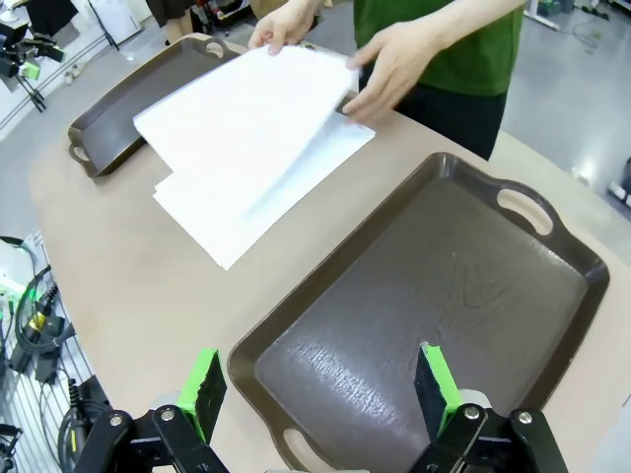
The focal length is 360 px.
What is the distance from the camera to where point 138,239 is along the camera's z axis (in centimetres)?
50.0

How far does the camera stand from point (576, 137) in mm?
1484

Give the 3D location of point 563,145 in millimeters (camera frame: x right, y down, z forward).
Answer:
(1269, -528, 1474)

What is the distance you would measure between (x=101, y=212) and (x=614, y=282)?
2.631 ft

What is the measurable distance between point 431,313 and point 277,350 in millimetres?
174

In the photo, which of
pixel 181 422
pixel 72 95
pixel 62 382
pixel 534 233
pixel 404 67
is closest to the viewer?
pixel 181 422

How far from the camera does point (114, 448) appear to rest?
0.076 m

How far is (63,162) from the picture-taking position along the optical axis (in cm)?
65.8

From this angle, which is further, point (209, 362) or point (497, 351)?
point (497, 351)

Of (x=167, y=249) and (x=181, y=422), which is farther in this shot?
(x=167, y=249)

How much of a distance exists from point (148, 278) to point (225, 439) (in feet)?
0.810

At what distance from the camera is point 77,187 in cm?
59.9

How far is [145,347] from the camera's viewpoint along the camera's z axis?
16.33 inches

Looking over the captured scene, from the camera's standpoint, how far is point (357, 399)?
0.342m

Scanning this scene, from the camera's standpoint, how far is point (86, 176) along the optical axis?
608mm

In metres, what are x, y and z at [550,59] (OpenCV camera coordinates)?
(1.600, -1.291, 1.819)

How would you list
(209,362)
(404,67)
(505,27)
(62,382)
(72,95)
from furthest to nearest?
(72,95) → (62,382) → (505,27) → (404,67) → (209,362)

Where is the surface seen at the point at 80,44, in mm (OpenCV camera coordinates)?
(-2835, -2429, 3071)

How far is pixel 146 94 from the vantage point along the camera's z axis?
0.697 metres

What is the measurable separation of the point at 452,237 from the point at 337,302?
0.158 meters

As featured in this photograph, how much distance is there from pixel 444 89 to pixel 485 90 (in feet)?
0.267

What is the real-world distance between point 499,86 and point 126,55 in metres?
3.786

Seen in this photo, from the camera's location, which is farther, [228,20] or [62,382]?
[228,20]
